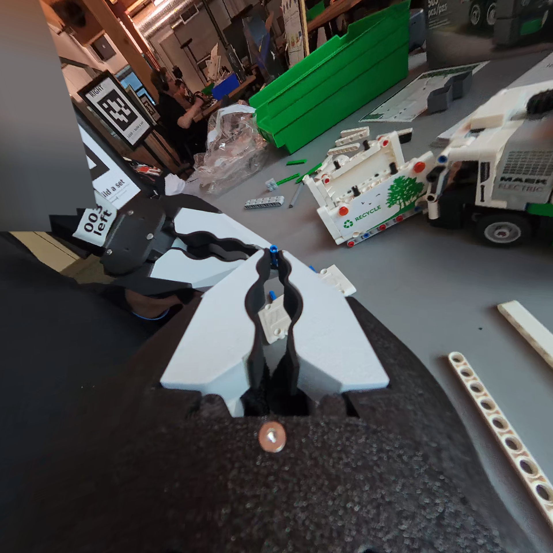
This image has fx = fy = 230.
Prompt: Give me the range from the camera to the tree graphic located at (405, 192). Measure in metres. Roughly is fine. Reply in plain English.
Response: Along the camera's viewing axis, the tree graphic located at (405, 192) is 0.20 metres out.

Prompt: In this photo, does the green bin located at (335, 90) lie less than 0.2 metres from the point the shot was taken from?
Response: No.

